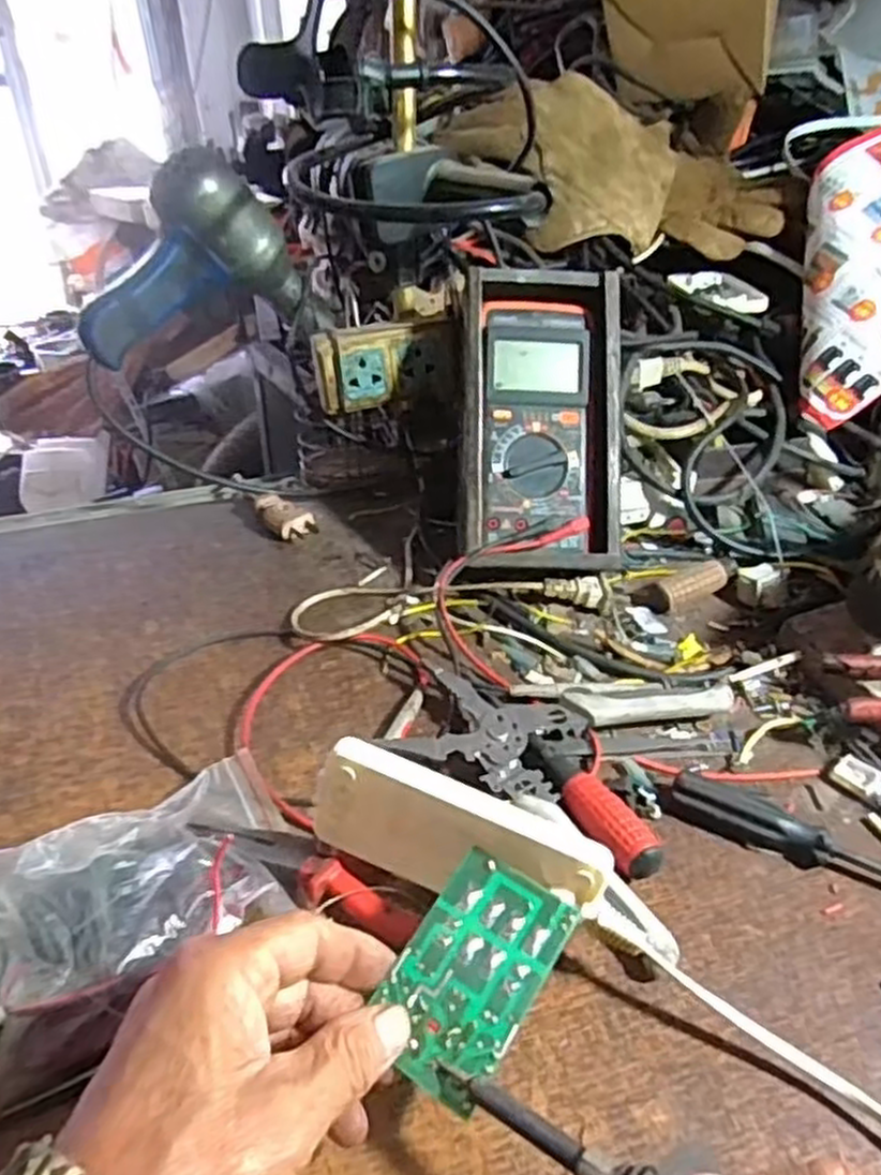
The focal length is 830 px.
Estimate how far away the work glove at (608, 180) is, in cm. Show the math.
Edge pixels: (435, 132), (784, 222)
Actual size ≈ 32.1 cm
Apparent size = √((784 − 435)² + (222 − 132)²) = 360 px
Depth = focal length × actual size / apparent size = 830 × 32.1 / 360 = 74.0 cm
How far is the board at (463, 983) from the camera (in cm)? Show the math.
Edge pixels: (529, 878), (411, 1083)
Actual size ≈ 9.0 cm
Apparent size = √((529 − 411)² + (1083 − 878)²) = 237 px
Depth = focal length × actual size / apparent size = 830 × 9.0 / 237 = 31.5 cm
